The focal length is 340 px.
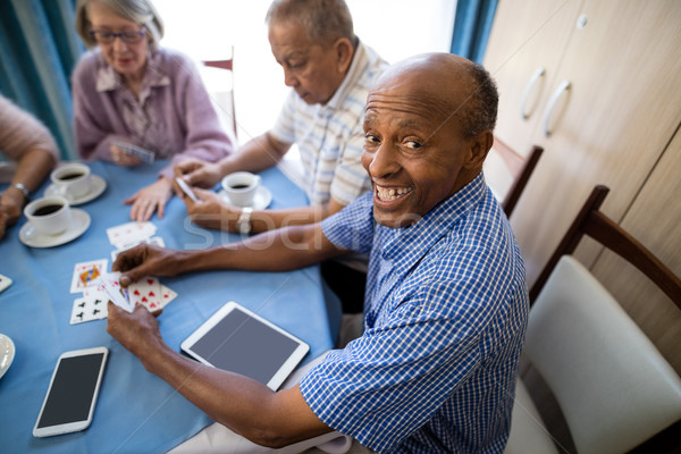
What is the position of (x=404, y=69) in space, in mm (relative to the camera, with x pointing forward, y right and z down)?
(653, 124, -303)

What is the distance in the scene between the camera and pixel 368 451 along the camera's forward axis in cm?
79

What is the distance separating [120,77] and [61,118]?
0.98 m

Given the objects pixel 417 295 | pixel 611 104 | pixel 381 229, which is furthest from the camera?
pixel 611 104

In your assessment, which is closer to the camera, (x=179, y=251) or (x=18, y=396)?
(x=18, y=396)

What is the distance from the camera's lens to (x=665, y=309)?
972 mm

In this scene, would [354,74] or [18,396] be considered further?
[354,74]

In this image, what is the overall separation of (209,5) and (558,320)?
2068 millimetres

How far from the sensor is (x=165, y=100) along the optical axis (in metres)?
1.51

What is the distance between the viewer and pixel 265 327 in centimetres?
78

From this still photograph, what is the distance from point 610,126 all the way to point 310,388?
4.25 ft

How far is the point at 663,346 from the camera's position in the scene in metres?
0.98

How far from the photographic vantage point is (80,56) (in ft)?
6.32

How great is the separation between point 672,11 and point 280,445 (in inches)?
59.7

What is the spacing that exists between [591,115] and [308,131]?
107 centimetres

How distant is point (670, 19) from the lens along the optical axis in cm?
98

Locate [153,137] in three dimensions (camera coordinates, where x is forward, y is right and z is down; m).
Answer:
(1.60, -0.88, -0.42)

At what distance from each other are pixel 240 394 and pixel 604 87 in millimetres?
1477

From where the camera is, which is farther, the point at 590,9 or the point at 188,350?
the point at 590,9

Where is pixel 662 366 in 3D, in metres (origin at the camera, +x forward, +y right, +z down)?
(0.69, 0.66, 0.28)

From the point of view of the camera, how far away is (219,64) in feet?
5.88

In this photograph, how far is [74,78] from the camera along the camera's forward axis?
145 centimetres

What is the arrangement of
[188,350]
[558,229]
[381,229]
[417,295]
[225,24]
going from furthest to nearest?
[225,24] > [558,229] > [381,229] > [188,350] > [417,295]
